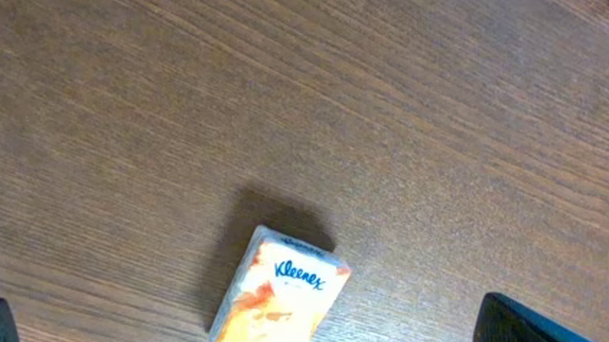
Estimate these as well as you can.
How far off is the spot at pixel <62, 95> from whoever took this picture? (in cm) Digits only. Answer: 22.3
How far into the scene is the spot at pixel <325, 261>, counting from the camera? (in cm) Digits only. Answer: 24.3
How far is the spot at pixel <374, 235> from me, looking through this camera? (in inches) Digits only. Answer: 11.0
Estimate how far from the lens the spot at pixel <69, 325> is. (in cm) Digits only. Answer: 24.4
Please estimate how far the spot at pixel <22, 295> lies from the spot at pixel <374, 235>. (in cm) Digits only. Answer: 19.7
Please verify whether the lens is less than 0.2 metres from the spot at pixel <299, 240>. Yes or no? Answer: no
